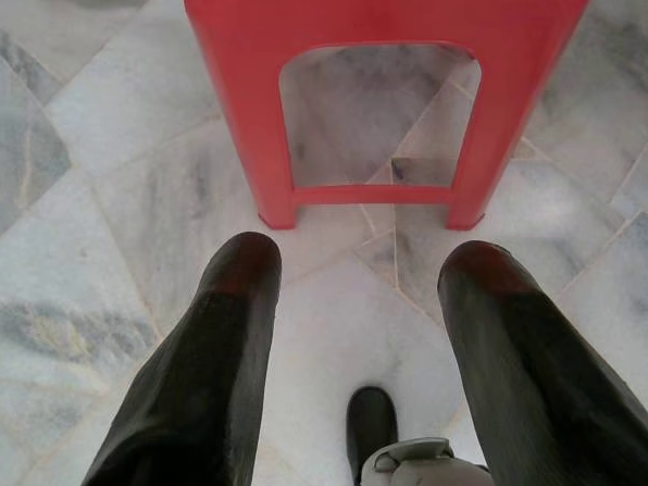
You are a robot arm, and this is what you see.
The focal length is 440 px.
Camera-wise, the point at [30, 234] or the point at [235, 333], which is closer?
Answer: the point at [235, 333]
How distant is the point at [477, 389] from the point at [76, 150]?
Answer: 84.9cm
Need the camera-distance difference: the point at [301, 104] minus the point at [477, 389].
Answer: 66.6cm
The point at [234, 309]: less than 20cm from camera? (yes/no)
Answer: yes
What is the depth value of the point at [25, 341]?
Answer: 70.2cm
How far do you reckon the point at [301, 104] is from the point at [235, 333]?
Answer: 72.5cm
Camera-to-point at [76, 150] range?
Answer: 77.3cm
